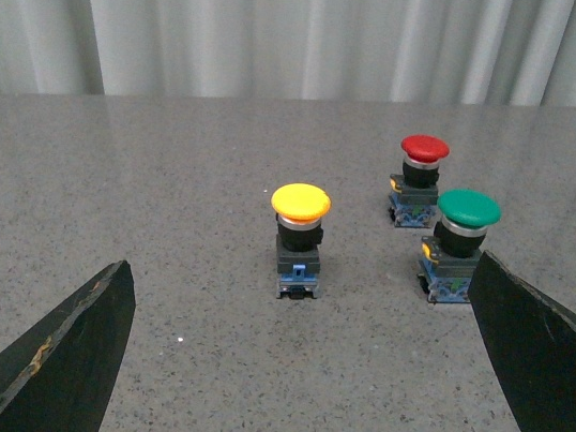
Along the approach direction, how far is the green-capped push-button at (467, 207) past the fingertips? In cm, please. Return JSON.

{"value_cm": 14.8}

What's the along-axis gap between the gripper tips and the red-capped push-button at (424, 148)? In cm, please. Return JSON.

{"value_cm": 23.5}

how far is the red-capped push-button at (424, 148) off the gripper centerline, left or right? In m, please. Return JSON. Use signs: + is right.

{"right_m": 0.127}

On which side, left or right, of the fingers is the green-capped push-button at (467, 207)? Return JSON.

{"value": "right"}

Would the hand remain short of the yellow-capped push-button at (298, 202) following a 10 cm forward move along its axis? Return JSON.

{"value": true}

